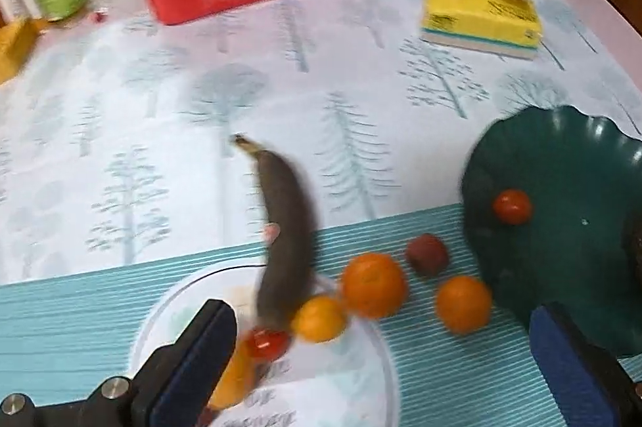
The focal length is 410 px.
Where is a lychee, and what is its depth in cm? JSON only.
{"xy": [427, 255], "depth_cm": 28.0}
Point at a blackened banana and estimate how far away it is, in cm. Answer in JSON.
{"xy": [286, 232], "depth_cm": 27.5}
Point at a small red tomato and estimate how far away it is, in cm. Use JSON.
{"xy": [512, 207], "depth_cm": 30.1}
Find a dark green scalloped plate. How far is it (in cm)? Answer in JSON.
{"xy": [572, 160], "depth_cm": 35.2}
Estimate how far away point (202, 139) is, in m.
0.350
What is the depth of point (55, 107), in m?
0.365
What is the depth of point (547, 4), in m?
0.508
